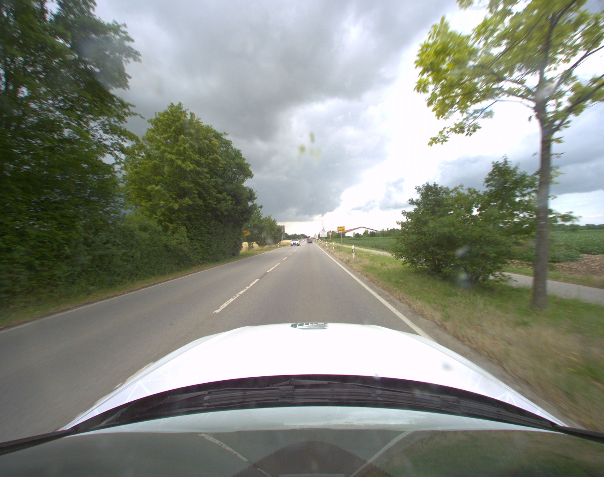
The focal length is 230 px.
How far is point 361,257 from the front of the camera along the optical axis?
1681 cm

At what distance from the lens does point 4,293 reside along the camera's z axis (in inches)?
227

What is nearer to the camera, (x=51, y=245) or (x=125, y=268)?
(x=51, y=245)

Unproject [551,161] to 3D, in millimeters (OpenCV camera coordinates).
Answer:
(4311, -1312, 3964)

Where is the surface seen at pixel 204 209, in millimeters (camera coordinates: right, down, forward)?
(-6640, -1757, 14674)

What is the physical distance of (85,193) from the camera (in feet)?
25.7

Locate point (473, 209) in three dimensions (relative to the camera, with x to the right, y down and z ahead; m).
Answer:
(4.59, -0.76, 6.19)

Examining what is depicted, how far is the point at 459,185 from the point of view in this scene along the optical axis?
598cm

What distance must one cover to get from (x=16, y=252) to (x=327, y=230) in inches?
2251

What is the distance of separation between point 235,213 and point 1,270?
12.9m

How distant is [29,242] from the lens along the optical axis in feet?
19.9

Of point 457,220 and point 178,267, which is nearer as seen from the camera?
point 457,220

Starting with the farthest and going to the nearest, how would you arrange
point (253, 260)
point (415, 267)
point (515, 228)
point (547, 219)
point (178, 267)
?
1. point (253, 260)
2. point (178, 267)
3. point (415, 267)
4. point (515, 228)
5. point (547, 219)

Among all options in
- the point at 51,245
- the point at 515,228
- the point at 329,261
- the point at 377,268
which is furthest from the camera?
the point at 329,261

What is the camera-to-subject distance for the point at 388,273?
8.89 metres

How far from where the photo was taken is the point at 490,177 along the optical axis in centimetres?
528

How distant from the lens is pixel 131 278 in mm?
9592

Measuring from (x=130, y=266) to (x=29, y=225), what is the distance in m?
3.50

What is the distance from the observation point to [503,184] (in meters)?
5.04

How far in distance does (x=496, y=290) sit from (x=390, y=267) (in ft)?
19.5

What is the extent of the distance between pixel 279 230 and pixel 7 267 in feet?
161

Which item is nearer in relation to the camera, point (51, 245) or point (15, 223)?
point (15, 223)

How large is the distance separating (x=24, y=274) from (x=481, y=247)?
11.7 metres
